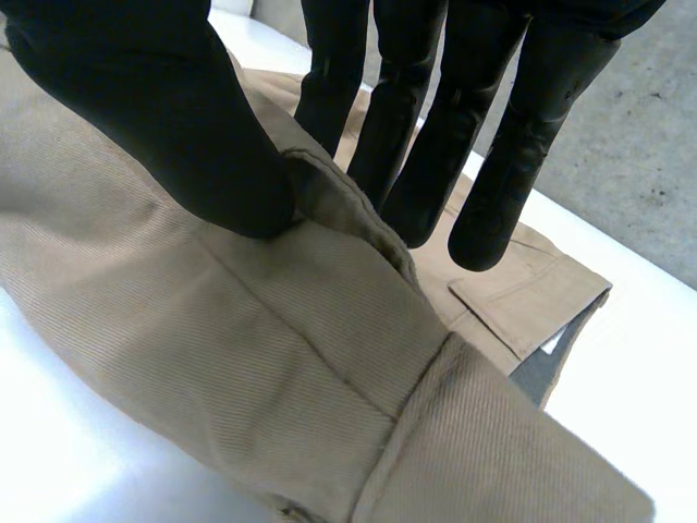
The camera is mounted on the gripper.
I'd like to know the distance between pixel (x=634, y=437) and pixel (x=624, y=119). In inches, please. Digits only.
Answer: 17.6
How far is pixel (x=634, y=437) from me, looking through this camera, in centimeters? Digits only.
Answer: 24.1
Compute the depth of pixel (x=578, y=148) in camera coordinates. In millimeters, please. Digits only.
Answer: 577
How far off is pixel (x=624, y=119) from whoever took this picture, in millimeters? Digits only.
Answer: 538
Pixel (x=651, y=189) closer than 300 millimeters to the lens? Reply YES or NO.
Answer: NO
